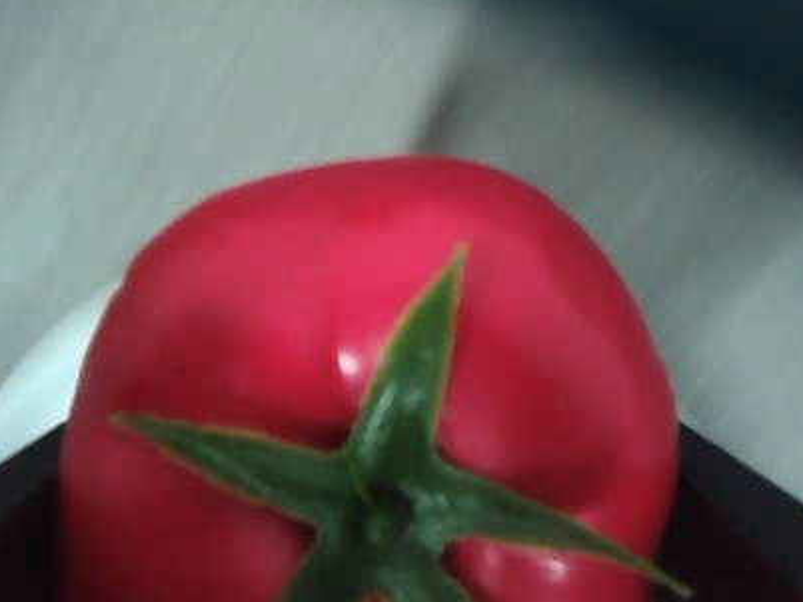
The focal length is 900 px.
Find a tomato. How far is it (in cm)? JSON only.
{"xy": [370, 457], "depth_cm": 8.7}
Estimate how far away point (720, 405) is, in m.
0.190
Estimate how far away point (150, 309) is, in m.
0.097
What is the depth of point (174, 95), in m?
0.206
